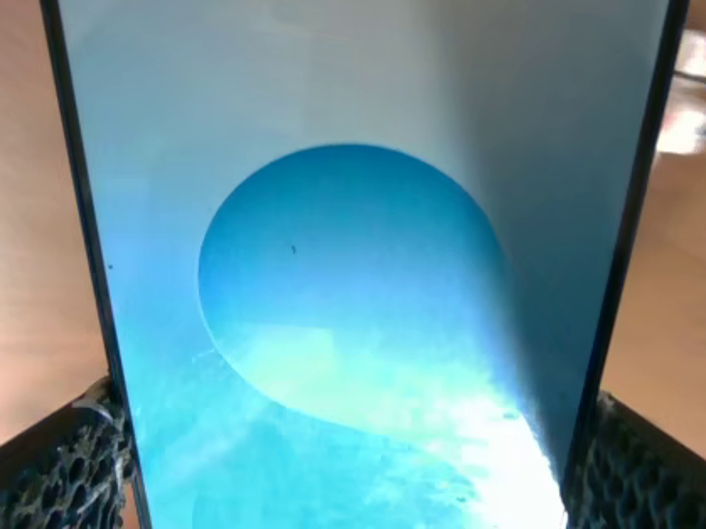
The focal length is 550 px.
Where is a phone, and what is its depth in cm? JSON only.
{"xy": [363, 93], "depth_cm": 6.8}
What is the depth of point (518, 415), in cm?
8.6
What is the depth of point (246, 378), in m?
0.085
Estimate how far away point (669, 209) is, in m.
0.864
